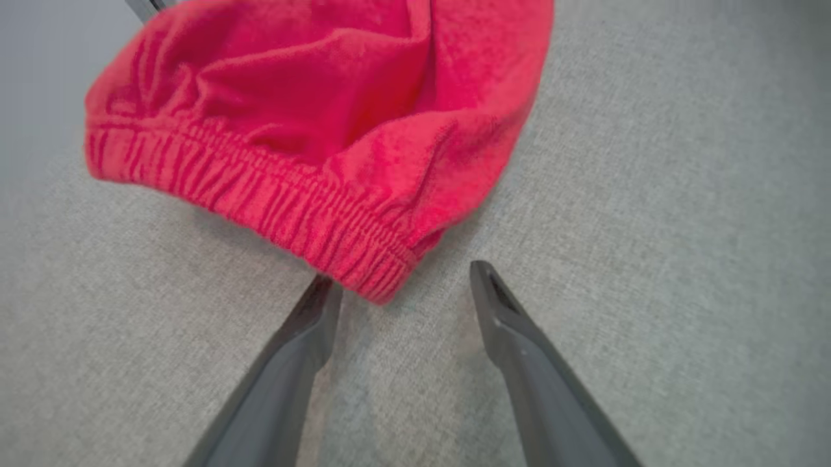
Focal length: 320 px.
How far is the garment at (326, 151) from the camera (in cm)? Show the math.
True span ~ 12.2 cm
Edges: (86, 151), (509, 151)
Span in pixels = 509 - 86 = 423 px
Depth = focal length * true span / span in pixels = 320 * 12.2 / 423 = 9.2 cm
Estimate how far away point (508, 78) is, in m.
0.105
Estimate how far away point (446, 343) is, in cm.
10.4
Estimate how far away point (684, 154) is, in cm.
12.9
